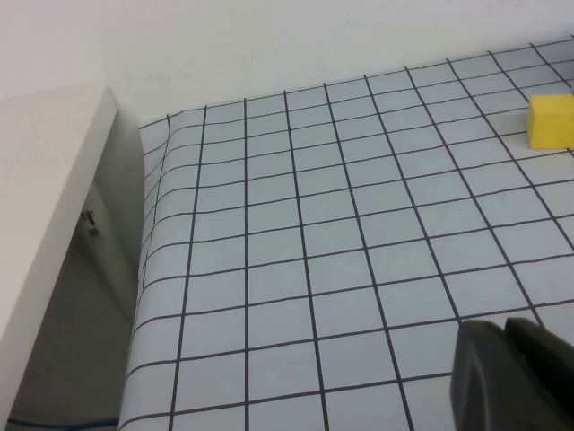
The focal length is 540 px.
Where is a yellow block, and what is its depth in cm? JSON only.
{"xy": [551, 111], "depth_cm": 49.8}
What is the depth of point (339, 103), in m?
0.650
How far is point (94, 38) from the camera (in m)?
0.635
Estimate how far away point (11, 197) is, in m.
0.502
